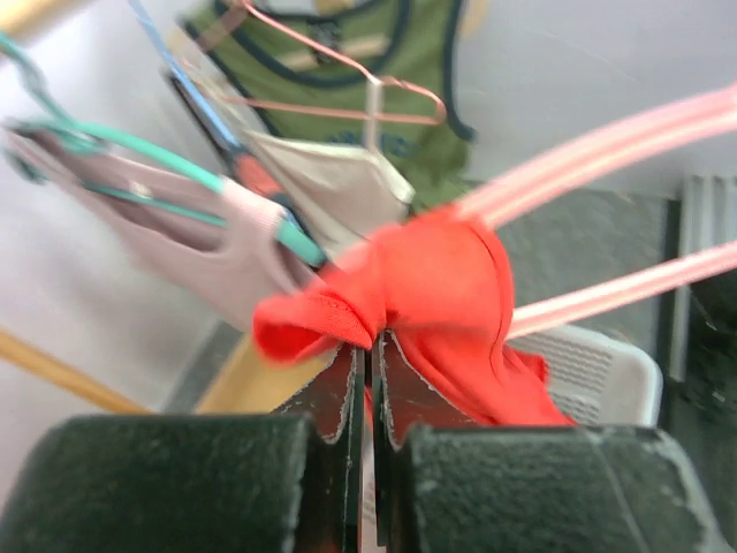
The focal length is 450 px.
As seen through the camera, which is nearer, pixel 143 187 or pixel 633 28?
pixel 143 187

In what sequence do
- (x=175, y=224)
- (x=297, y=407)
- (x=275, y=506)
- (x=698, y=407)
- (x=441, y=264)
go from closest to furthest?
(x=275, y=506) → (x=297, y=407) → (x=441, y=264) → (x=175, y=224) → (x=698, y=407)

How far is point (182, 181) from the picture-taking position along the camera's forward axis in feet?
1.165

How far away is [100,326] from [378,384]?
0.687 m

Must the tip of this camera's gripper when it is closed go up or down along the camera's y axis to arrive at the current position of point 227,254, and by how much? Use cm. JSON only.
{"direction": "up", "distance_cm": 4.0}

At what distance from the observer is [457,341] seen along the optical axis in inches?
5.94

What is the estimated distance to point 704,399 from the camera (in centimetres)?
55.7

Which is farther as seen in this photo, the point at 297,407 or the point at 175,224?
the point at 175,224

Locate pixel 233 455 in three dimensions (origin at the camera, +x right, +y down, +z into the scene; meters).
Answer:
(-0.010, 0.013, 0.033)

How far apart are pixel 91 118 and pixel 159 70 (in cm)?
13.2

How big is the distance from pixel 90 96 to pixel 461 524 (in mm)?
721

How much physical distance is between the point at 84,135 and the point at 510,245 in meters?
0.636

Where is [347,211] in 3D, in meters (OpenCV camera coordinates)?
(-0.041, -0.098, 0.664)

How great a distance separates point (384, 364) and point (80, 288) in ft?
2.147

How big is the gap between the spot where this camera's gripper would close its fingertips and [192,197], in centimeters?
27.5

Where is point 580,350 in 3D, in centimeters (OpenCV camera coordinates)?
(25.3, 9.0, 55.1)

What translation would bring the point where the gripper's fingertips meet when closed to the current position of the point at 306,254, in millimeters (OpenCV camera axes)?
(-50, -37, 195)

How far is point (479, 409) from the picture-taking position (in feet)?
0.492

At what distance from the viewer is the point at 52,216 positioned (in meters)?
0.571

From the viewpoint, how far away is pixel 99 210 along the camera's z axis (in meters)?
0.455

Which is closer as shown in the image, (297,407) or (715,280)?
(297,407)

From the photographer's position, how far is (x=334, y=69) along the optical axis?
572mm

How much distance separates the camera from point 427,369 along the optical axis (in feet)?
0.467

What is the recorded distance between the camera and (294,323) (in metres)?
0.126

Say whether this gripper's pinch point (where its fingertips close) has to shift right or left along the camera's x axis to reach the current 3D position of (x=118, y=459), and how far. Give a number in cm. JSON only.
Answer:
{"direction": "left", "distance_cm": 1.7}

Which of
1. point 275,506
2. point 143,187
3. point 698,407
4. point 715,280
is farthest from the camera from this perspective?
point 698,407

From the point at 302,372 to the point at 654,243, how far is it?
600mm
